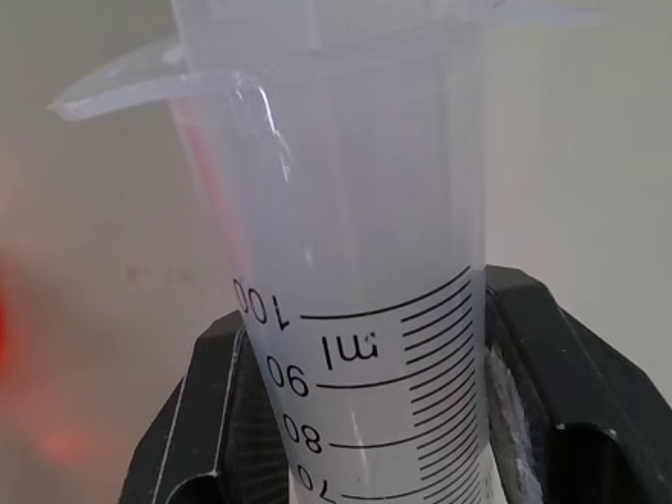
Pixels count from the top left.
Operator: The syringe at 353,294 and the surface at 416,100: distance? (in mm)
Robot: 21 millimetres
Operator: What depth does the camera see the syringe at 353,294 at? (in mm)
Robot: 65 millimetres
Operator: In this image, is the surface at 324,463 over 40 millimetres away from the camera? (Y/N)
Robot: Y
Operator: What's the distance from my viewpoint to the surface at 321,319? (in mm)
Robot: 67 millimetres
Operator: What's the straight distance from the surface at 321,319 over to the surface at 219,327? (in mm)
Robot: 19 millimetres
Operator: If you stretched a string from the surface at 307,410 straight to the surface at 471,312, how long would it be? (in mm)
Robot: 23 millimetres
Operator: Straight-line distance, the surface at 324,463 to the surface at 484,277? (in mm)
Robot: 32 millimetres
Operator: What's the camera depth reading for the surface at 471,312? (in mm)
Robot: 73 millimetres
